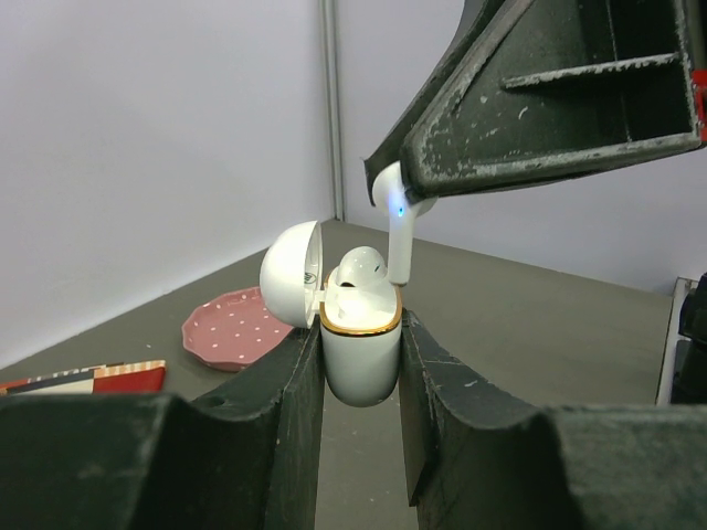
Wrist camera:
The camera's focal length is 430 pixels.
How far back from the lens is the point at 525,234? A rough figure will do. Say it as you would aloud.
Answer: eighty-four centimetres
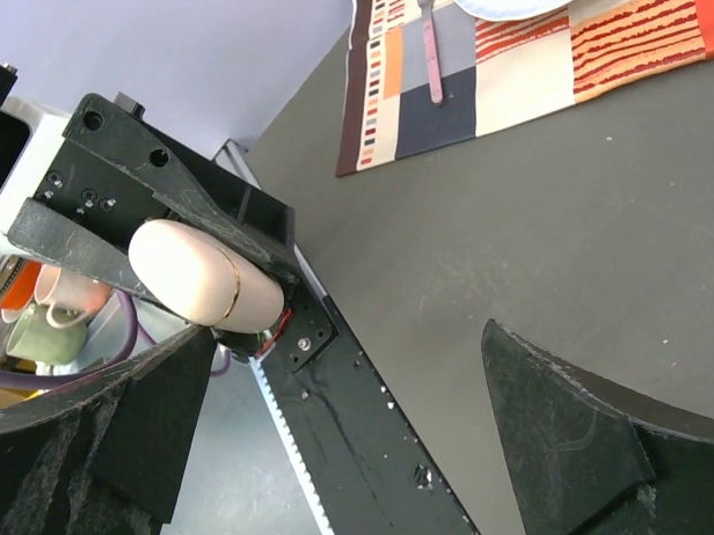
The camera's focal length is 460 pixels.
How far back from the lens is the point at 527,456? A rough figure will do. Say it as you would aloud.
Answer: eleven centimetres
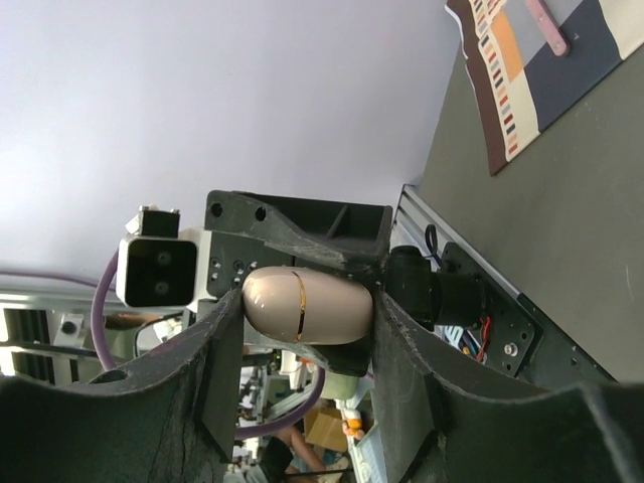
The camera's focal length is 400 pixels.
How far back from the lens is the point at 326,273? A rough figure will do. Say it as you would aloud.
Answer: fourteen centimetres
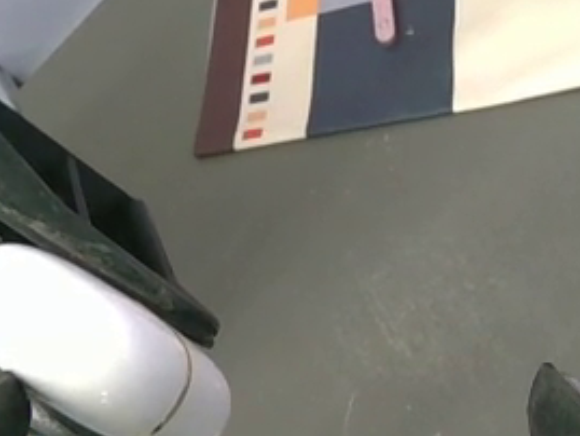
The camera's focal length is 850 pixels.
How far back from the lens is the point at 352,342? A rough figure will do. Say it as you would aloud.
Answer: forty-six centimetres
